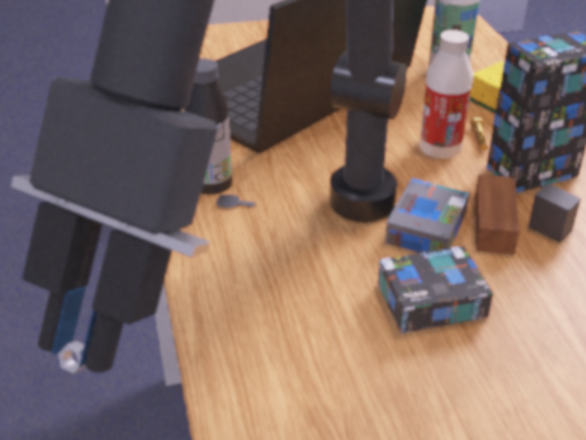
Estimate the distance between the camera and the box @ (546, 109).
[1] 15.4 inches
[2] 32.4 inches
[2]
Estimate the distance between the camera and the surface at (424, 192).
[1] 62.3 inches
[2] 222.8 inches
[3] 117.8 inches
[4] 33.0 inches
[4]
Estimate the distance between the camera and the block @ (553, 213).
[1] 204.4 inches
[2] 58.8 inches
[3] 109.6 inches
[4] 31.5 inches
[4]
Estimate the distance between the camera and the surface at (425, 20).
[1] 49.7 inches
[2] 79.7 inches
[1]
